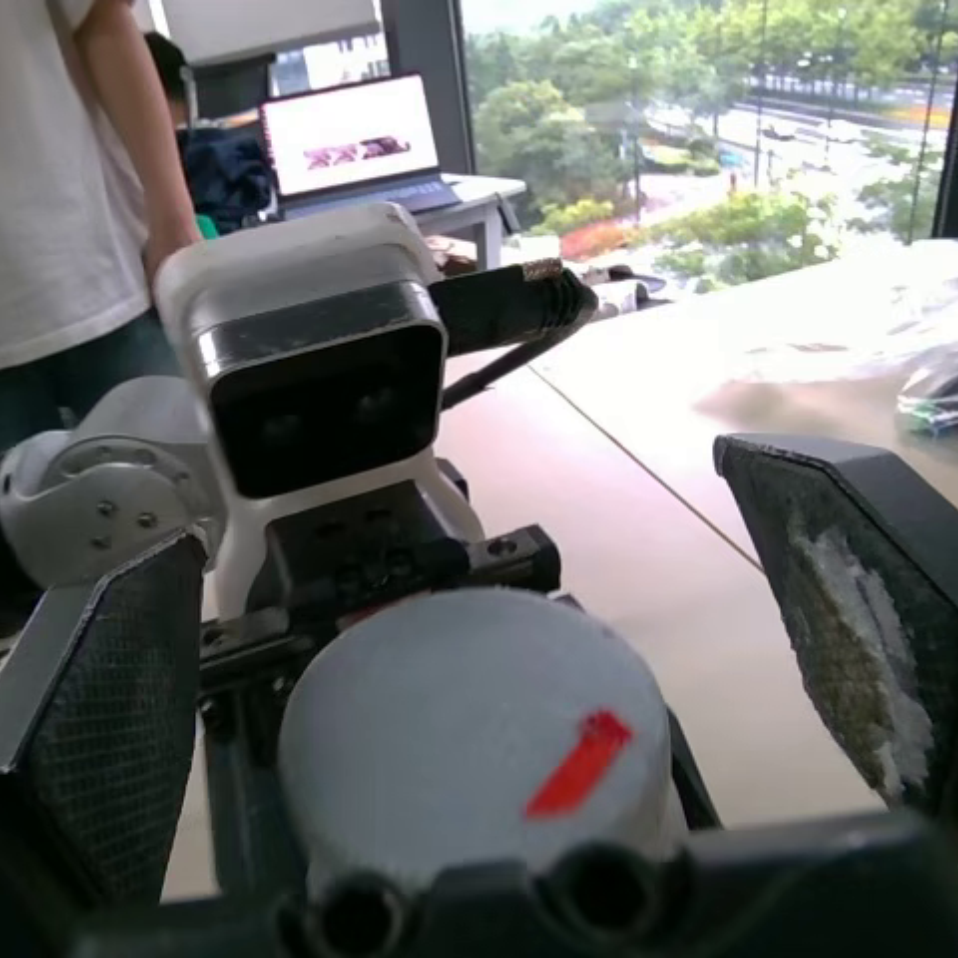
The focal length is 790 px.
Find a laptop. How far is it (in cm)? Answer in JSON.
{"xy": [352, 144], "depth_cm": 128.2}
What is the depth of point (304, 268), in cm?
12.7
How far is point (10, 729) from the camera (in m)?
0.063
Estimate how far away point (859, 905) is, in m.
0.043
